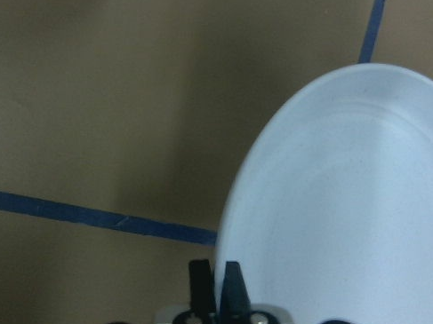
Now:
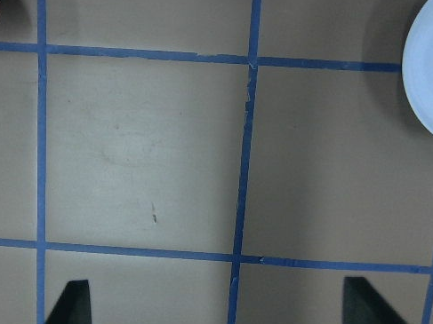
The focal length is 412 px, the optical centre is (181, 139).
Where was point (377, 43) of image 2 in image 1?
[180, 189]
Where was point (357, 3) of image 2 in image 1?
[156, 116]
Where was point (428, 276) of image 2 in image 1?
out of view
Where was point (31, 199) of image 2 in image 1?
out of view
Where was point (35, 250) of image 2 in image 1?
out of view
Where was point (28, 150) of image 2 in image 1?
out of view
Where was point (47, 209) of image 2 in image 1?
out of view
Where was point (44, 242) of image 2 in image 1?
out of view
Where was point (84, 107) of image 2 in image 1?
out of view
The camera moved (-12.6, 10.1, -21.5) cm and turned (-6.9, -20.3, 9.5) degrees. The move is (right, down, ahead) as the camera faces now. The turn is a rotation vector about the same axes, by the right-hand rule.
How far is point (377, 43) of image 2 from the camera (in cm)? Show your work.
Match in image 1: (180, 189)
Lens distortion: small
With the camera's turn undone = (180, 189) rotated by (6.9, 20.3, -9.5) degrees = (336, 127)
Shift in y = 127 − 43 = 84 px
Pixels from centre = 127 − 139 = -12 px
Depth = (focal length × move down − pixels from centre × move ahead) / shift = (412 × 10.1 − (-12) × (-21.5)) / 84 = (4161.2 − 258) / 84 = 3903.2 / 84 = 46.5 cm
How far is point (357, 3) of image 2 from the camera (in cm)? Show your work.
Match in image 1: (156, 116)
Lens distortion: small
With the camera's turn undone = (156, 116) rotated by (6.9, 20.3, -9.5) degrees = (298, 55)
Shift in x = 298 − 357 = -59 px
Pixels from centre = 298 − 181 = 117 px
Depth = (focal length × move right − pixels from centre × move ahead) / shift = (412 × (-12.6) − 117 × (-21.5)) / (-59) = (-5191.2 − (-2515.5)) / (-59) = -2675.7 / (-59) = 45.4 cm
